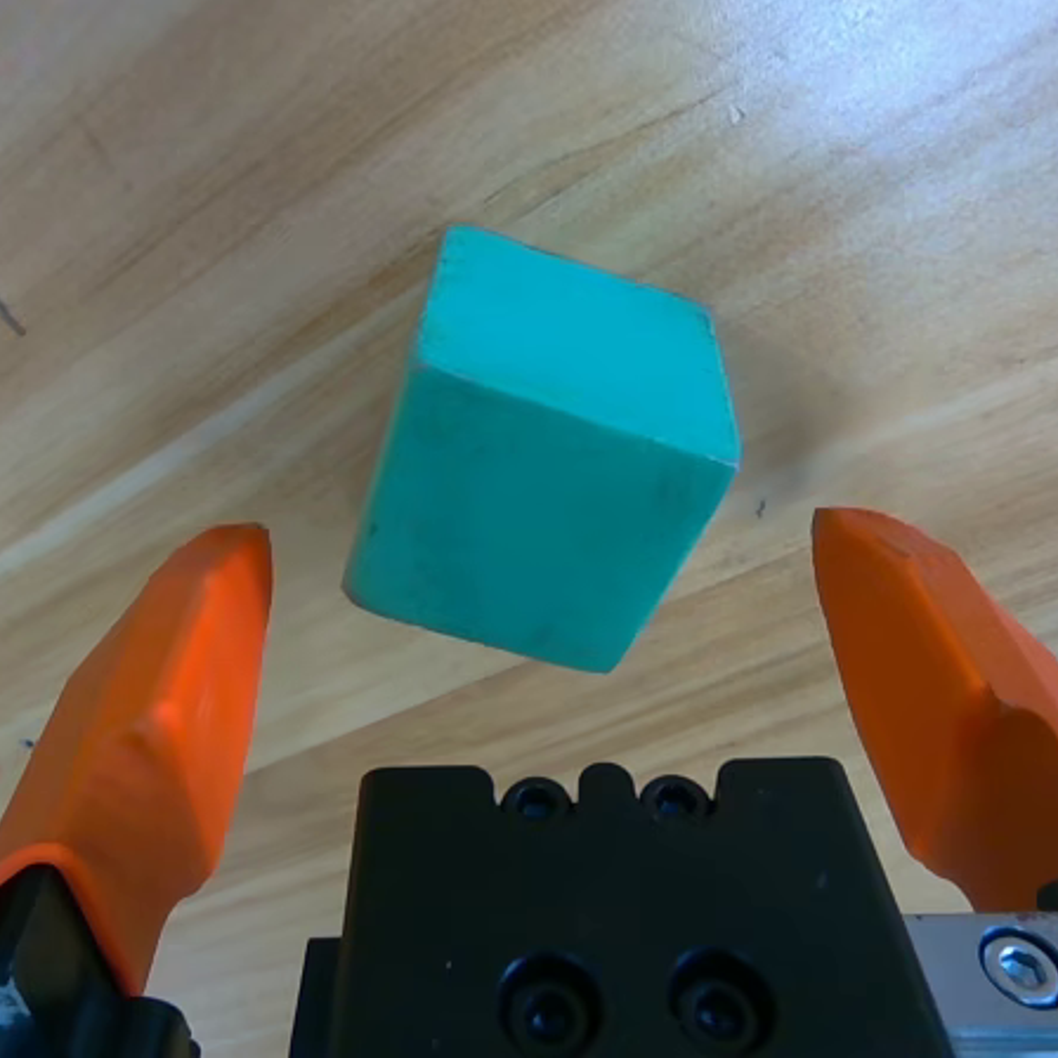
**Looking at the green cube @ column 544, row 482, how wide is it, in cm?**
4.0 centimeters

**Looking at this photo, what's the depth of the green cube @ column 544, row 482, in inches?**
4.3 inches

